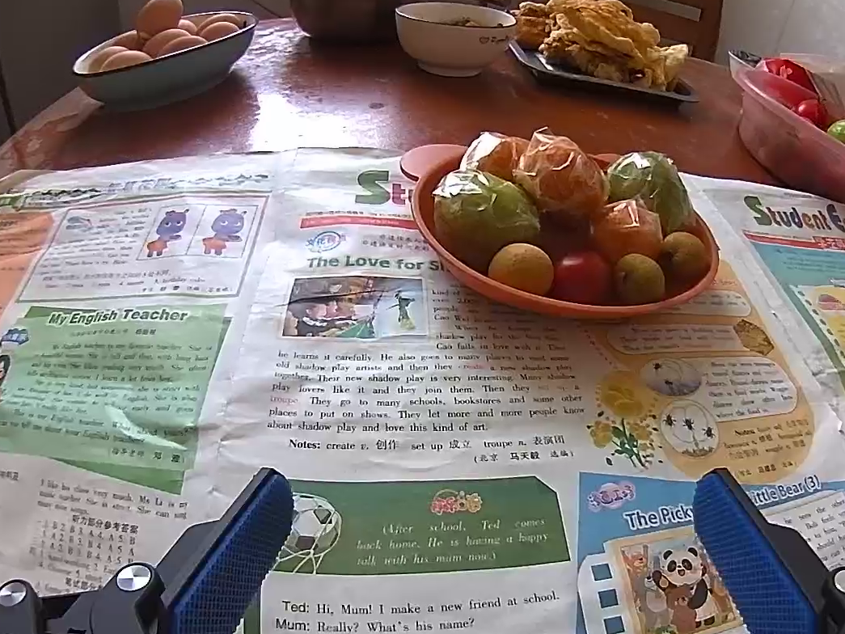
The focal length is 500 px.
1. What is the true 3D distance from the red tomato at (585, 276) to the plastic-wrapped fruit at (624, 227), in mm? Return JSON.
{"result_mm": 33}
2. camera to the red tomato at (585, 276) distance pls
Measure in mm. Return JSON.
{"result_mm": 209}
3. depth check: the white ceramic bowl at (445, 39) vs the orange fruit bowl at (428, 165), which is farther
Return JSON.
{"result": "white ceramic bowl"}
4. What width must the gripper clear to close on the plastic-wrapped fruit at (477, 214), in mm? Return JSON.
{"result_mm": 43}
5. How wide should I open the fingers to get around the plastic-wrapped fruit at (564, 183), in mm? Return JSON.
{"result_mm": 42}
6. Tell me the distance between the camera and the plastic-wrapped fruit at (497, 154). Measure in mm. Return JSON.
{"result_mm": 232}
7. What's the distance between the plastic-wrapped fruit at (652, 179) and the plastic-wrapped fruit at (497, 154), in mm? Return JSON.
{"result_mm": 80}
